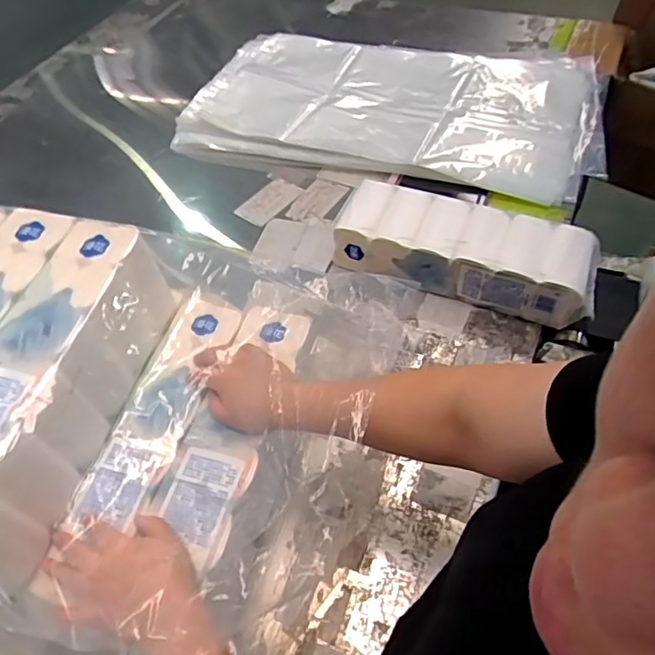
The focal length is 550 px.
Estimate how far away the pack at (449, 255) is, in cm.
88.0
